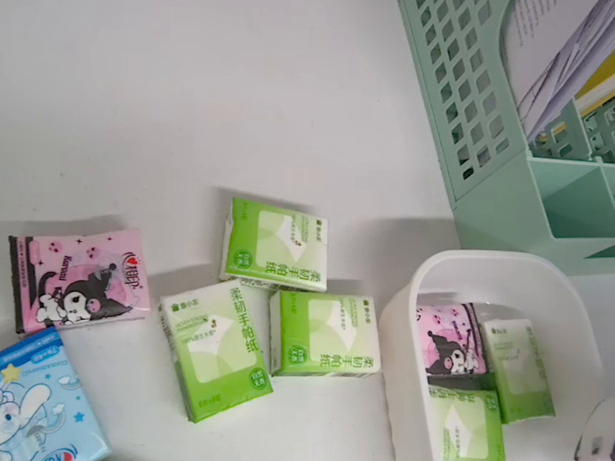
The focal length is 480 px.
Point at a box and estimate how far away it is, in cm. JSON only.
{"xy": [326, 341], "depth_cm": 32.8}
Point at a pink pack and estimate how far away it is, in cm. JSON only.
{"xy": [77, 278], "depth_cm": 28.3}
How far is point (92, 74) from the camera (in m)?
0.359
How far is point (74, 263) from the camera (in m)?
0.285
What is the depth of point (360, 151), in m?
0.431
